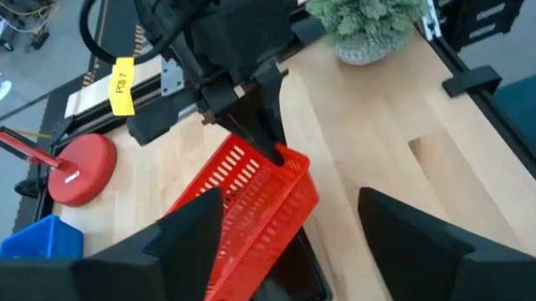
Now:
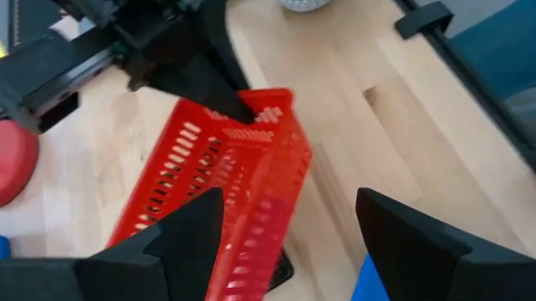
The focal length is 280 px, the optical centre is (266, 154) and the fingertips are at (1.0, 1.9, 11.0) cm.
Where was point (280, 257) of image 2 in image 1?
[317, 286]
